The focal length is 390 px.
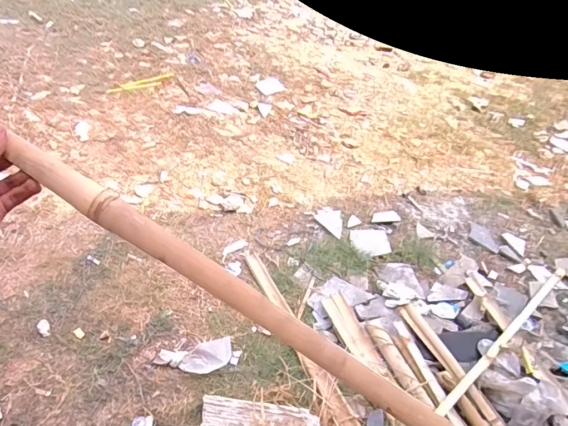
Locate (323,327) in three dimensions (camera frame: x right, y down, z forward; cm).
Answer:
(9.3, 28.5, 93.8)

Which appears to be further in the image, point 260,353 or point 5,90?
point 5,90

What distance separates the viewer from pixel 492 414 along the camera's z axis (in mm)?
785

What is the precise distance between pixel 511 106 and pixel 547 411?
1496 mm

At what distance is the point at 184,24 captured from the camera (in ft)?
7.152

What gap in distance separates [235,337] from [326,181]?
696 mm

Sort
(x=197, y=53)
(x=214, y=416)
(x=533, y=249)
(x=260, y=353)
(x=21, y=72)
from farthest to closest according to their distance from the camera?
(x=197, y=53), (x=21, y=72), (x=533, y=249), (x=260, y=353), (x=214, y=416)

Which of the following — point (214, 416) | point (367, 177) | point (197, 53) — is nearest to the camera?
point (214, 416)

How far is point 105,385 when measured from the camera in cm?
74.9

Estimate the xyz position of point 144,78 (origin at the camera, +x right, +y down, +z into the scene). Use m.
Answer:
(-0.633, -0.593, 1.764)

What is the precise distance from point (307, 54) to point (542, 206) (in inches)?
50.75

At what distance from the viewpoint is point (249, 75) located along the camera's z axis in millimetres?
1895

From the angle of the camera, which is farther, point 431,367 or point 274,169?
point 274,169

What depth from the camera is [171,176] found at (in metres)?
1.330

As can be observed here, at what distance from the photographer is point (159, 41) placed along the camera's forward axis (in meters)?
2.010

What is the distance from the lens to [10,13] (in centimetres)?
200.8

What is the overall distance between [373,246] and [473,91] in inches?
49.09

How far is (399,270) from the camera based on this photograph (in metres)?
1.101

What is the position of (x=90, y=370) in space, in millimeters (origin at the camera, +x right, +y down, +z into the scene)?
(-430, 349, 771)

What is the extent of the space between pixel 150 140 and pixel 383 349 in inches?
43.05

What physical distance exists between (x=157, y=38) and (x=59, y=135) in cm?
87.7

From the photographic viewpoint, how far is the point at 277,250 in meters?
1.116

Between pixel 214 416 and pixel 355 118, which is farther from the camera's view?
pixel 355 118
